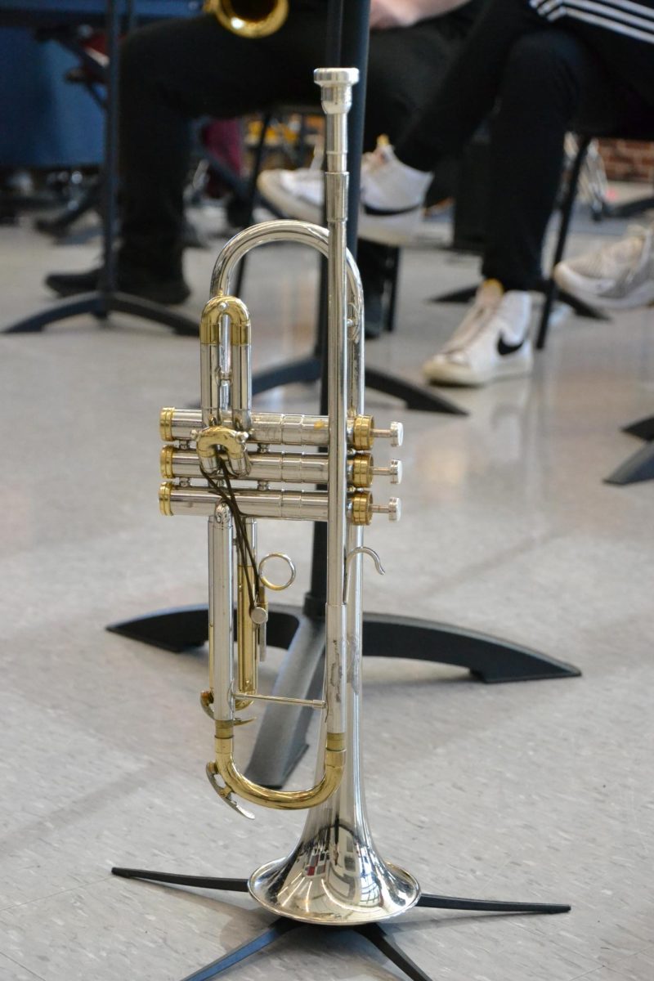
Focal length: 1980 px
Is the nike sneaker located at (487, 340)'s width under 0.2 feet? Nope
The white sneaker located at (377, 195) and the silver trumpet: which is the larger item? The silver trumpet
Looking at the silver trumpet, how wide is it? (in feet) Around 0.4 feet
